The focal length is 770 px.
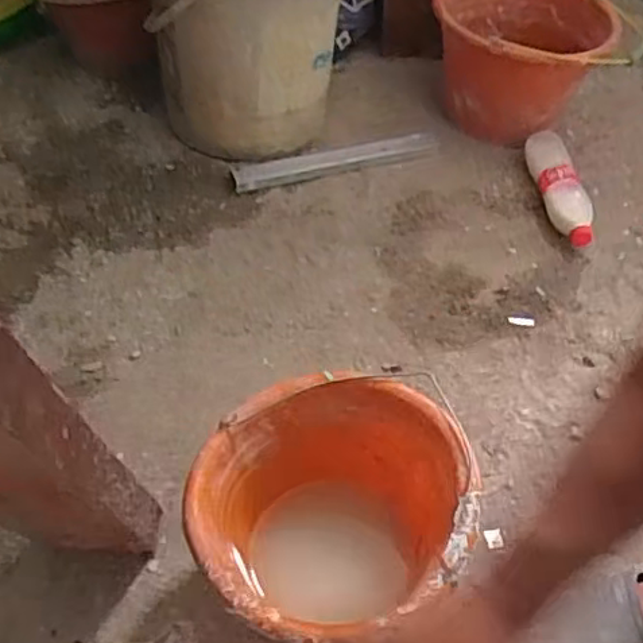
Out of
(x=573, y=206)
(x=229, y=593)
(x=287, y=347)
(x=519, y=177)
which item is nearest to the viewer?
(x=229, y=593)

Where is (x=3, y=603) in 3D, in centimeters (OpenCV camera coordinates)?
(-31.5, 27.9, 77.5)

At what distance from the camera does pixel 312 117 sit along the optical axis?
1.260 metres

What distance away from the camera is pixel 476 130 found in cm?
141.1

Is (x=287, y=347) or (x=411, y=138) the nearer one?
(x=287, y=347)

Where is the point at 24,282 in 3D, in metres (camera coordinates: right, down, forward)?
(-0.400, -0.053, 1.062)

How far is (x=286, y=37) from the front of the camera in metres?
1.122

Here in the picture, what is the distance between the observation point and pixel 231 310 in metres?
1.045

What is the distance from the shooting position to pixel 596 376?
978 millimetres

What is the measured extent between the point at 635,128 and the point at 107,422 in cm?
108.1

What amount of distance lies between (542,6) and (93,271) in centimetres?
86.5

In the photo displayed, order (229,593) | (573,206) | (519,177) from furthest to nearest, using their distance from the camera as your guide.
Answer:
(519,177)
(573,206)
(229,593)

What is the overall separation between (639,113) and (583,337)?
0.649 metres

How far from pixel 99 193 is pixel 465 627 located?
1030 millimetres

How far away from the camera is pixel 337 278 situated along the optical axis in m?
1.107

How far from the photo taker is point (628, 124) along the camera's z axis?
4.674 ft

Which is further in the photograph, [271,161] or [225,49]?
[271,161]

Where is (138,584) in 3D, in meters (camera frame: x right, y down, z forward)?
(-0.187, 0.268, 0.794)

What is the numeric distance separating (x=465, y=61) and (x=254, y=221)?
1.475 feet

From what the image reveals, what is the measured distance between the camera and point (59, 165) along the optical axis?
1.237 m

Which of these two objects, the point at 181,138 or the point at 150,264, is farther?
the point at 181,138

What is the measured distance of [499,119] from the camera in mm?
1329

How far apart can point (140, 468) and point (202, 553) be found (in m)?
0.257
